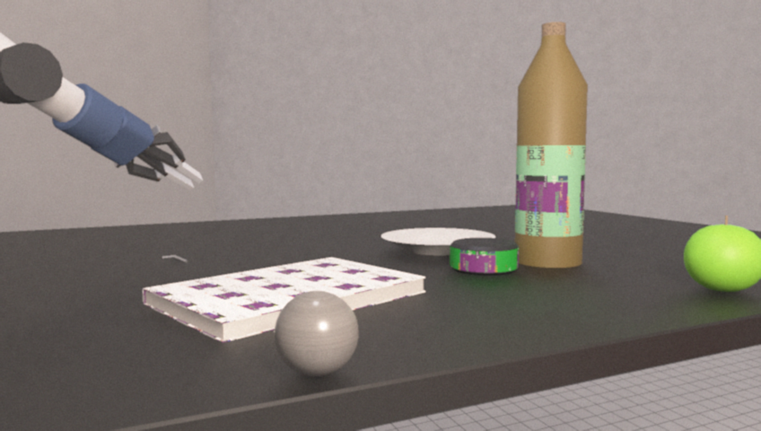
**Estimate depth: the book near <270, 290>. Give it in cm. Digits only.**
56.6

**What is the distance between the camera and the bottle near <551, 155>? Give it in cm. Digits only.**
73.1

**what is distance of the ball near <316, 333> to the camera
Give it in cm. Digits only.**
36.6

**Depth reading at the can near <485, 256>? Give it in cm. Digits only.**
69.4

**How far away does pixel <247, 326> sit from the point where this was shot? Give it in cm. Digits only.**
47.9

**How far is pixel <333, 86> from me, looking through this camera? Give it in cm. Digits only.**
409.7

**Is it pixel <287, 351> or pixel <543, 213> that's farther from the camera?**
pixel <543, 213>

